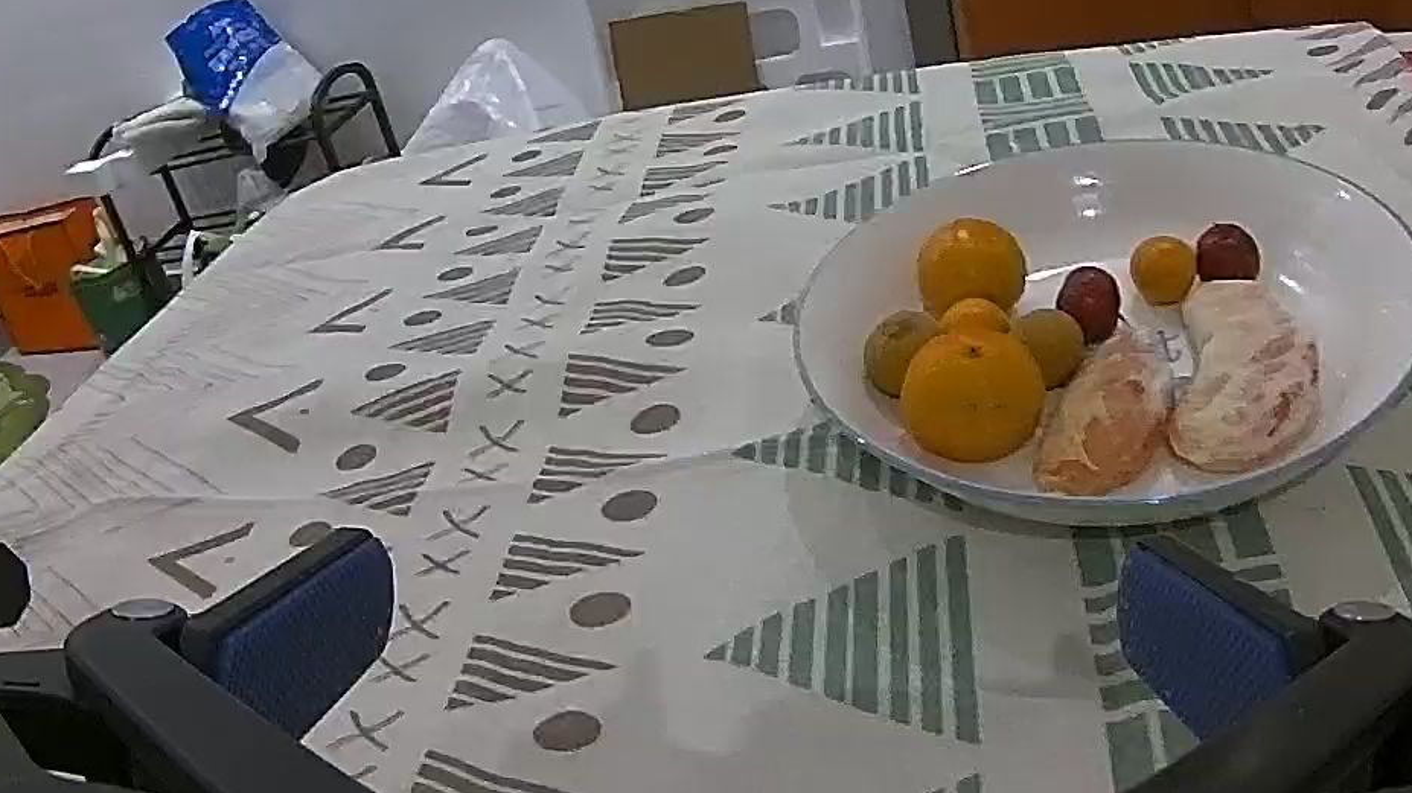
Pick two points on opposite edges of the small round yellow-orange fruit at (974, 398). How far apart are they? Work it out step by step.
Physical size ≈ 4.2 cm
Edge pixels: (902, 398), (1042, 398)
Size in the image = 1042 − 902 = 140 px
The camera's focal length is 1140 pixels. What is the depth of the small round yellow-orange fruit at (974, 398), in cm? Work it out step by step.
Depth = focal length × physical size ÷ size in the image = 1140 × 4.2 ÷ 140 = 34.2 cm
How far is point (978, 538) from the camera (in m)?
0.32
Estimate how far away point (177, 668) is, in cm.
7.4
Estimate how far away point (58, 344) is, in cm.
238.7
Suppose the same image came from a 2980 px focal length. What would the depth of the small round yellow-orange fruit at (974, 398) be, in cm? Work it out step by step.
Depth = focal length × physical size ÷ size in the image = 2980 × 4.2 ÷ 140 = 89.4 cm
